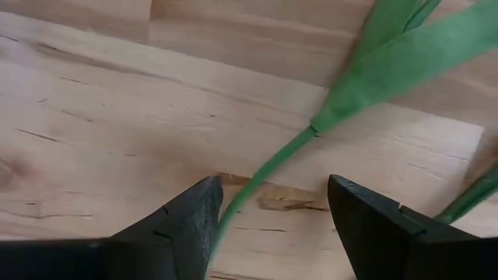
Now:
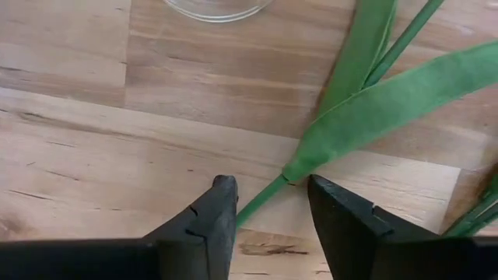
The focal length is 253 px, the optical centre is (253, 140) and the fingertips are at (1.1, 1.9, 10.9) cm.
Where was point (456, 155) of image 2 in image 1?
[481, 113]
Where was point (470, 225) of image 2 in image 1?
[490, 185]
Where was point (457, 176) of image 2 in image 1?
[480, 135]
